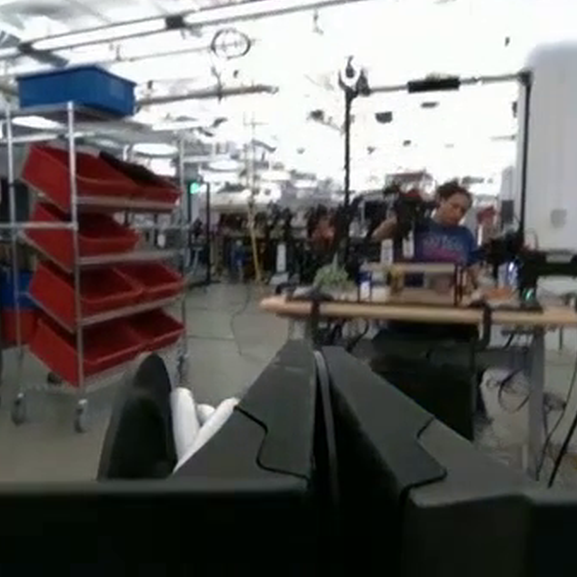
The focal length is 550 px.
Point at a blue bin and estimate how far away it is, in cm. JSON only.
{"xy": [84, 86], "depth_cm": 289.1}
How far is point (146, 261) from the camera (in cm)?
365.3
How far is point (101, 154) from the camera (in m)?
3.232
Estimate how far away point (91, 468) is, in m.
2.484
